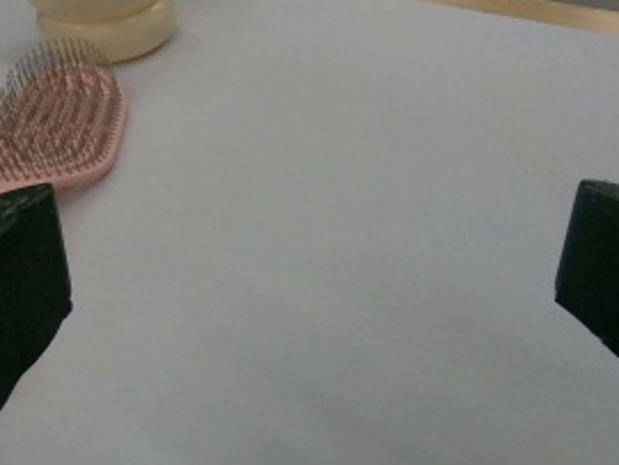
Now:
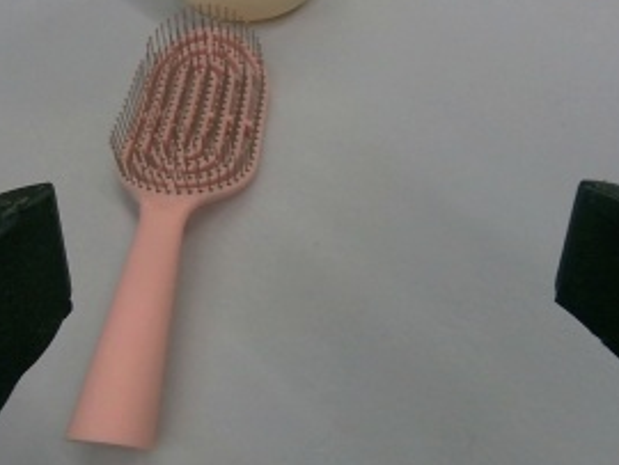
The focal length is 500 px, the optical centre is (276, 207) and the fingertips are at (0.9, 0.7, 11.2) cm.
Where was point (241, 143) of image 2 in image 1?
[96, 143]
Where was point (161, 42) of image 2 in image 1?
[21, 73]
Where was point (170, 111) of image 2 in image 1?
[28, 127]
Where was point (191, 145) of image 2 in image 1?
[46, 148]
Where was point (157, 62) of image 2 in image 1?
[17, 91]
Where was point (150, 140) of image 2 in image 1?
[8, 151]
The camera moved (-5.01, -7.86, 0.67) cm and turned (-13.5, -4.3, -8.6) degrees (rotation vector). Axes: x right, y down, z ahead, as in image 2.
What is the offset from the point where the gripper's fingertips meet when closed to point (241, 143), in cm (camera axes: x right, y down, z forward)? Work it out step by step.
Match in image 1: (96, 143)
Lens distortion: small
Corrected for the turn = (96, 143) rotated by (13.5, 4.3, 8.6) degrees = (148, -5)
Shift in y = -5 - 143 = -148 px
Pixels from centre = -5 - 207 = -212 px
Depth = (focal length × move down - pixels from centre × move ahead) / shift = (500 × (-7.86) - (-212) × 0.67) / (-148) = (-3930 - (-142.04)) / (-148) = -3787.96 / (-148) = 25.6 cm
Right of the camera = (x - centre x) × depth / focal length = (241 - 276) × 25.6 / 500 = -1.8 cm
Down from the camera = (y - centre y) × depth / focal length = (143 - 207) × 25.6 / 500 = -3.3 cm
Offset = (right, down, depth) - fingertips = (-1.8, -3.3, 25.6) - (0.9, 0.7, 11.2) = (-2.7, -4.0, 14.4) cm
Between the fingers? no
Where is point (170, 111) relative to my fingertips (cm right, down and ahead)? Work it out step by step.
Match in image 1: (28, 127)
Lens distortion: small
Corrected for the turn = (28, 127) rotated by (13.5, 4.3, 8.6) degrees = (80, -32)
Shift in y = -32 - 111 = -143 px
Pixels from centre = -32 - 207 = -239 px
Depth = (focal length × move down - pixels from centre × move ahead) / shift = (500 × (-7.86) - (-239) × 0.67) / (-143) = (-3930 - (-160.13)) / (-143) = -3769.87 / (-143) = 26.4 cm
Right of the camera = (x - centre x) × depth / focal length = (170 - 276) × 26.4 / 500 = -5.6 cm
Down from the camera = (y - centre y) × depth / focal length = (111 - 207) × 26.4 / 500 = -5.1 cm
Offset = (right, down, depth) - fingertips = (-5.6, -5.1, 26.4) - (0.9, 0.7, 11.2) = (-6.5, -5.8, 15.2) cm
Between the fingers? no
